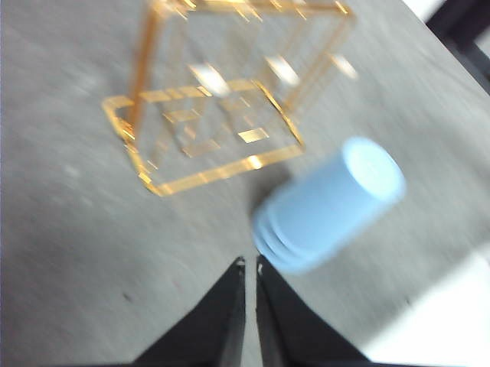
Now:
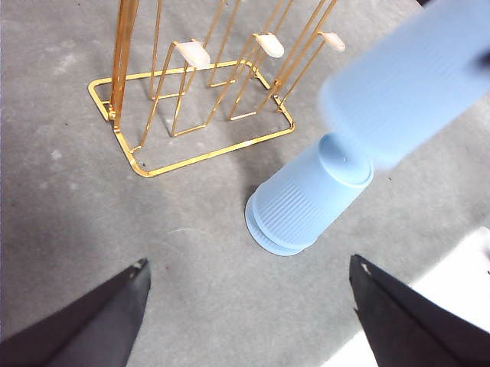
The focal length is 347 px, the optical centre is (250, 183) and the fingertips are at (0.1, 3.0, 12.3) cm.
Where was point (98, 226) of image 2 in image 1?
[111, 242]
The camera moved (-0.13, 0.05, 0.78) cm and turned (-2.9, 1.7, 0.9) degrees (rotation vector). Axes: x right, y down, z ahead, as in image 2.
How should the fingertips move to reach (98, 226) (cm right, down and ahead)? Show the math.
Same point in image 1: (111, 242)
Lens distortion: small
Without the rotation = (111, 242) rotated by (2.9, -1.7, -0.9) degrees = (101, 227)
Parallax in x = 101 - 98 = 3 px, too small to triangulate
Depth by eye ≈ 31.3 cm
Right of the camera = (x - centre x) × depth / focal length = (98 - 250) × 31.3 / 347 = -13.7 cm
Down from the camera = (y - centre y) × depth / focal length = (226 - 183) × 31.3 / 347 = 3.9 cm
Offset = (right, down, depth) - fingertips = (-13.7, 3.9, 31.3) - (0.1, 3.0, 12.3) = (-13.8, 0.9, 19.0) cm
Is that point where the fingertips would close? no
